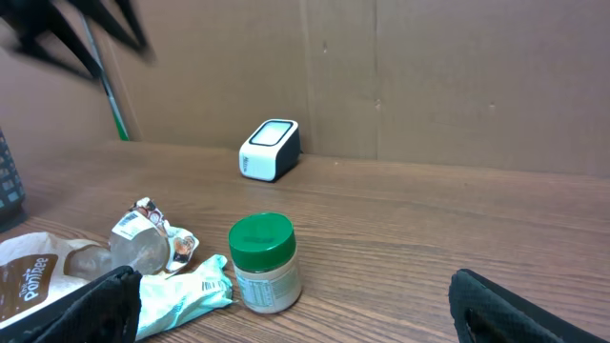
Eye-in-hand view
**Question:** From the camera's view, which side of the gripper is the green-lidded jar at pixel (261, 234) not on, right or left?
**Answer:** Right.

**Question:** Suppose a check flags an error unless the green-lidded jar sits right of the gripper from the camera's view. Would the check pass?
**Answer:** No.

